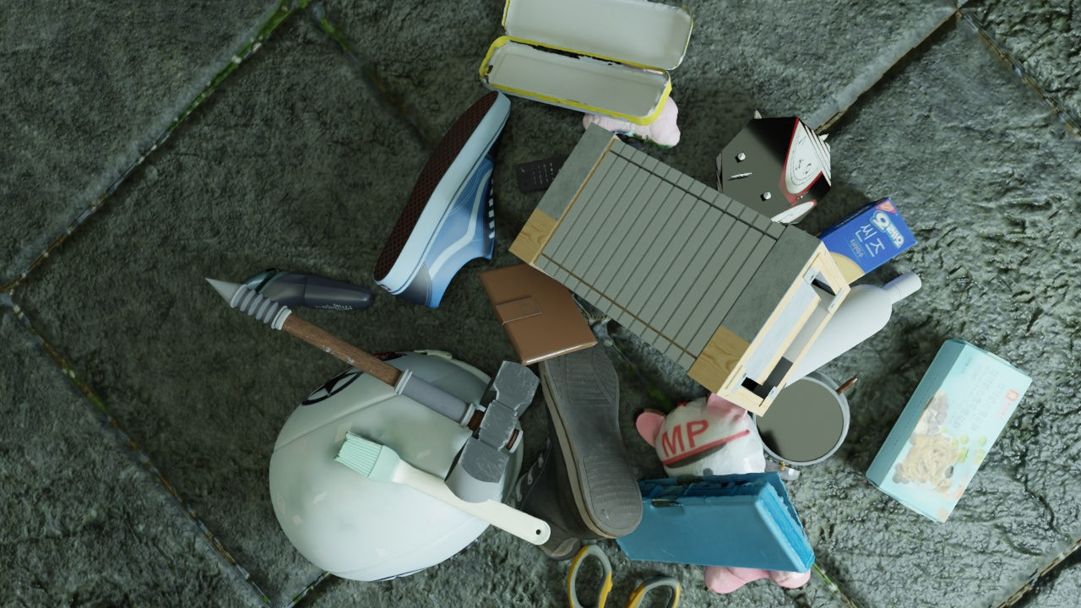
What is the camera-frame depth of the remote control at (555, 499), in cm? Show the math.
Edges: (541, 451), (572, 557)
Real size across the view ≈ 12.3 cm
Size in pixels = sqrt((572 - 541)^2 + (557 - 451)^2) = 110 px
Focal length ≈ 770 px
Distance from the camera = focal length * real size / size in pixels = 770 * 12.3 / 110 = 86.1 cm
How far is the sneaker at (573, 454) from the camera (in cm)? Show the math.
Edges: (540, 362), (576, 550)
Real size across the view ≈ 20.0 cm
Size in pixels = sqrt((576 - 540)^2 + (550 - 362)^2) = 191 px
Distance from the camera = focal length * real size / size in pixels = 770 * 20.0 / 191 = 80.6 cm
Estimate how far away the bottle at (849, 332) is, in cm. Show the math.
Edges: (785, 385), (919, 277)
Real size across the view ≈ 17.2 cm
Size in pixels = sqrt((919 - 785)^2 + (385 - 277)^2) = 172 px
Distance from the camera = focal length * real size / size in pixels = 770 * 17.2 / 172 = 77.0 cm
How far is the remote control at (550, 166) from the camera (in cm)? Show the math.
Edges: (514, 175), (640, 142)
Real size across the view ≈ 14.0 cm
Size in pixels = sqrt((640 - 514)^2 + (175 - 142)^2) = 130 px
Distance from the camera = focal length * real size / size in pixels = 770 * 14.0 / 130 = 82.9 cm
